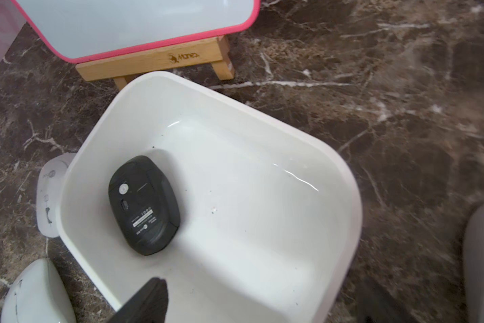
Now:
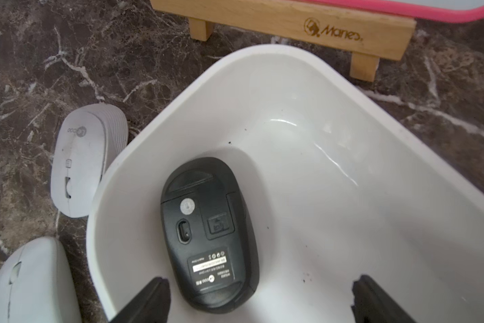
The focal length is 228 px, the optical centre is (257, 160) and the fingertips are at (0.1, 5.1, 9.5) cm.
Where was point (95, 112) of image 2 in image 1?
[61, 158]
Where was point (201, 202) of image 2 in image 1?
[131, 182]
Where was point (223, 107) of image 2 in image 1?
[135, 122]
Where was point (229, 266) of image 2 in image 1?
[154, 214]
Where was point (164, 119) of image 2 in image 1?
[91, 137]
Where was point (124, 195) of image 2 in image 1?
[78, 191]
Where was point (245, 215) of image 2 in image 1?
[161, 181]
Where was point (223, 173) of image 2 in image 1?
[143, 161]
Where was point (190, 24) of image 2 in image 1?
[117, 84]
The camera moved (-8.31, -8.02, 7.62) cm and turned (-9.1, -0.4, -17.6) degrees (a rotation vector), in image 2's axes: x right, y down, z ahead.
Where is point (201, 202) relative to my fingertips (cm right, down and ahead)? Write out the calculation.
Match in image 1: (131, 182)
Lens distortion: small
Corrected for the turn = (131, 182) rotated by (9.1, 0.4, 17.6) degrees = (137, 107)
Parallax in y = 107 − 202 = -95 px
Pixels from centre = 107 − 160 = -53 px
Depth = (focal length × move down − pixels from centre × move ahead) ÷ parallax = (228 × (-8.02) − (-53) × 7.62) ÷ (-95) = (-1828.56 − (-403.86)) ÷ (-95) = -1424.7 ÷ (-95) = 15.0 cm
Right of the camera ≈ -3.7 cm
Down from the camera ≈ 2.6 cm
From the fingertips = (right, down, depth) − fingertips = (-3.7, 2.6, 15.0) − (0.1, 5.1, 9.5) = (-3.8, -2.5, 5.5) cm
Would closing now pinch that exact spot? no
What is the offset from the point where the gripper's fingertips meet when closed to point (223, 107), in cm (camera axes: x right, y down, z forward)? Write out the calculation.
Match in image 1: (135, 122)
Lens distortion: small
Corrected for the turn = (135, 122) rotated by (9.1, 0.4, 17.6) degrees = (154, 47)
Parallax in x = 154 − 223 = -69 px
Pixels from centre = 154 − 257 = -103 px
Depth = (focal length × move right − pixels from centre × move ahead) ÷ parallax = (228 × (-8.31) − (-103) × 7.62) ÷ (-69) = (-1894.68 − (-784.86)) ÷ (-69) = -1109.82 ÷ (-69) = 16.1 cm
Right of the camera ≈ -2.4 cm
Down from the camera ≈ -3.4 cm
From the fingertips = (right, down, depth) − fingertips = (-2.4, -3.4, 16.1) − (0.1, 5.1, 9.5) = (-2.5, -8.5, 6.6) cm
Would closing now pinch that exact spot? no
